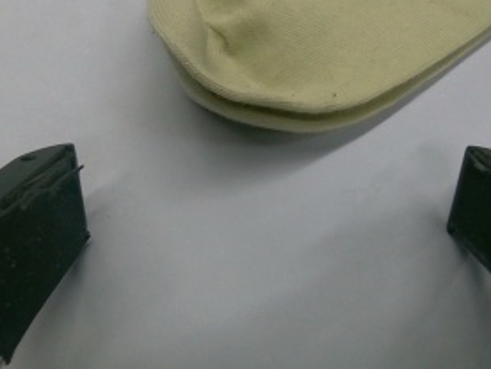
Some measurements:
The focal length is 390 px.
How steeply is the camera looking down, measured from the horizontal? 68°.
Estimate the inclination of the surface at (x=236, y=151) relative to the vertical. 90°.
